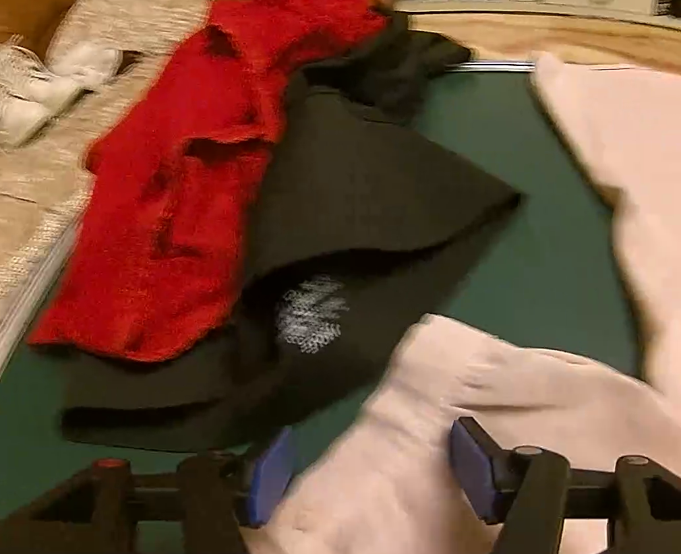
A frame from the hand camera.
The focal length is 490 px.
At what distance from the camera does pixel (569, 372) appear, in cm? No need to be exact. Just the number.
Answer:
15
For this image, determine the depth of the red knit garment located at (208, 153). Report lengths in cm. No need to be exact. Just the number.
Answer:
24
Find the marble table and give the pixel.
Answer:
not found
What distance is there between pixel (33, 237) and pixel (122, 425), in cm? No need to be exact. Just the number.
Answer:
57
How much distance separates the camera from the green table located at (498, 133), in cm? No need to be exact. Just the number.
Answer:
31
